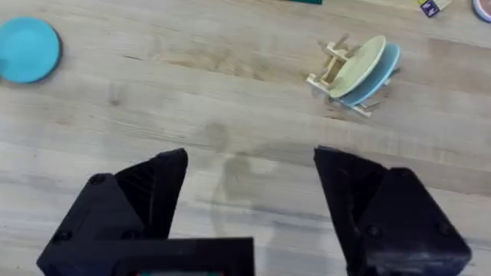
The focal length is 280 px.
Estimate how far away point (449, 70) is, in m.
0.516
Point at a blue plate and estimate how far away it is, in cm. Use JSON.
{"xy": [29, 41], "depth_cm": 48.2}
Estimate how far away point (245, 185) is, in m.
0.482
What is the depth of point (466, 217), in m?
0.495
